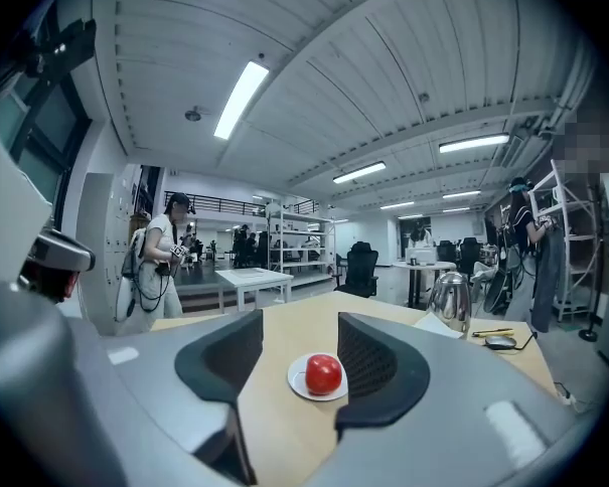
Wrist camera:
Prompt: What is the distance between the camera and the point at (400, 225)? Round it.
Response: ~16 feet.

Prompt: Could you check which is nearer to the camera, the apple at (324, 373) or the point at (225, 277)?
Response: The apple at (324, 373).

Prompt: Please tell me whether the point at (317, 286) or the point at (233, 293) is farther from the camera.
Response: The point at (317, 286).

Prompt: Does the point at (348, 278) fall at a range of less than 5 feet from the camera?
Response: No.

